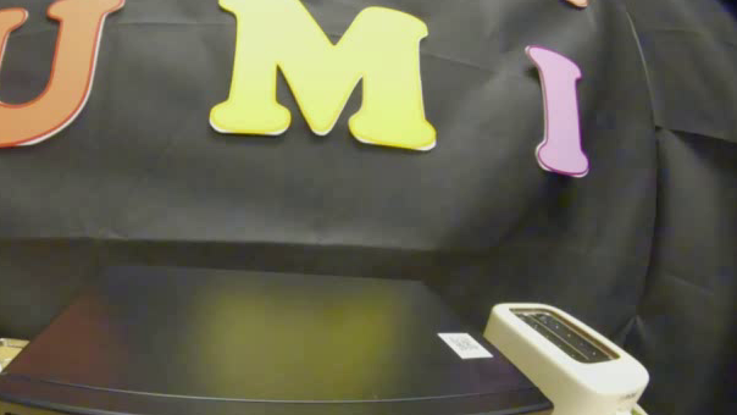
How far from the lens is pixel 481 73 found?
705 millimetres

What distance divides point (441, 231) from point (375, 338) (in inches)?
15.90

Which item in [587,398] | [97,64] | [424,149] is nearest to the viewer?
[587,398]

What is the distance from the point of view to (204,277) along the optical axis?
1.031ft

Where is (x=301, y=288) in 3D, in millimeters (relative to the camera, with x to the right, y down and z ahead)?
(-55, 78, 326)

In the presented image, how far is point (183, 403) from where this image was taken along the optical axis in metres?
0.143

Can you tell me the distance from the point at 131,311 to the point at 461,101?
2.088ft

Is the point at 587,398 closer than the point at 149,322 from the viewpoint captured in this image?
No

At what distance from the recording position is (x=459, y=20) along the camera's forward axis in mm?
708

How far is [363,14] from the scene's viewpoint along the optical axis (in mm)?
639

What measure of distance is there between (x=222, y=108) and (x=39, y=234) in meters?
0.337

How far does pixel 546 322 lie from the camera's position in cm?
40.6

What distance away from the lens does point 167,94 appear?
50.7 cm

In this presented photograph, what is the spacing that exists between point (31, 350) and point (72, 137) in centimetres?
43.2

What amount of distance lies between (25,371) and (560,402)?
0.409 metres

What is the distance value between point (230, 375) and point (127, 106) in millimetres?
489

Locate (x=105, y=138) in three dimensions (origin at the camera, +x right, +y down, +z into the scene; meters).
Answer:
(-0.351, -0.131, 0.467)

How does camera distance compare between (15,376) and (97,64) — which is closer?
(15,376)

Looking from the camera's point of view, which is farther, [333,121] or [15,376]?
[333,121]

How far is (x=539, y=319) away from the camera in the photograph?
1.360 ft

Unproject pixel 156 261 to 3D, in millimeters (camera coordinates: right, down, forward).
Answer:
(-284, 77, 481)

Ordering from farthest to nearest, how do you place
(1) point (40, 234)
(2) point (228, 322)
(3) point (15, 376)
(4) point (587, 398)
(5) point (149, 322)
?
(1) point (40, 234), (4) point (587, 398), (2) point (228, 322), (5) point (149, 322), (3) point (15, 376)

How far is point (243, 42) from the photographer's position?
0.558 meters
